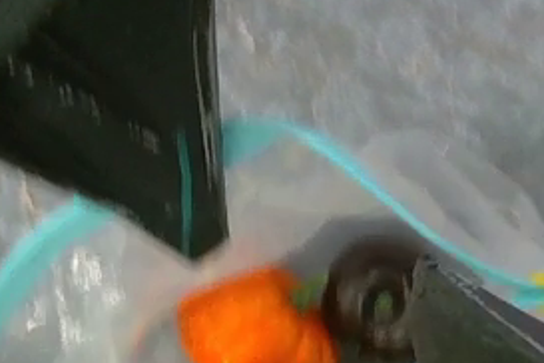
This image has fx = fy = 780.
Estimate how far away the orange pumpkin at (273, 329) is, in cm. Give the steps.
Actual size ≈ 7.1 cm
Edge pixels: (177, 317), (329, 336)
Size in pixels = √((329 − 177)² + (336 − 317)²) = 153 px
Depth = focal length × actual size ÷ size in pixels = 780 × 7.1 ÷ 153 = 36.2 cm
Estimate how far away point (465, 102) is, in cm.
43.8
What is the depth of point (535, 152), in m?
0.416
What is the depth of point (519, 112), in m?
0.427
